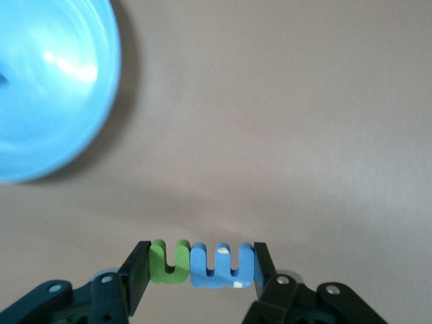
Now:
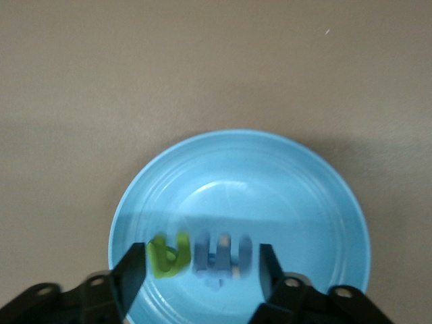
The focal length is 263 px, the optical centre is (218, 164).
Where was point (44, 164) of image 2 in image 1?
out of view
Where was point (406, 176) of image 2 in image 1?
[194, 44]
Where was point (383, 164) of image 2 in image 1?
[176, 25]
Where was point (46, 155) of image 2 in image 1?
out of view
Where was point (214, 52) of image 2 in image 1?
out of view
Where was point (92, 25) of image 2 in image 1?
out of view
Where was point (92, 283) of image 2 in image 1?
on the gripper
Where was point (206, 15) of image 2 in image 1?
out of view
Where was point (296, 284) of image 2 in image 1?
on the gripper
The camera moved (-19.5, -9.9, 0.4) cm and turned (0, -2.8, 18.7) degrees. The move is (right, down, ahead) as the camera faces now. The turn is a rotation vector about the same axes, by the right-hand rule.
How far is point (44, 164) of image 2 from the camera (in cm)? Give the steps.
In image 1: out of view, so can't triangulate
Depth ~ 22.4 cm
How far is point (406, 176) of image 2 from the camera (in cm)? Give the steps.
In image 1: (194, 44)
Lens distortion: small
Without the rotation = (194, 44) rotated by (0, 2.8, -18.7) degrees = (170, 57)
Disparity in x = 170 - 406 = -236 px
Pixels from centre = 170 - 218 = -48 px
Depth = (focal length * move right - pixels from centre * move ahead) / disparity = (263 * (-19.5) - (-48) * 0.4) / (-236) = (-5128.5 - (-19.2)) / (-236) = -5109.3 / (-236) = 21.6 cm
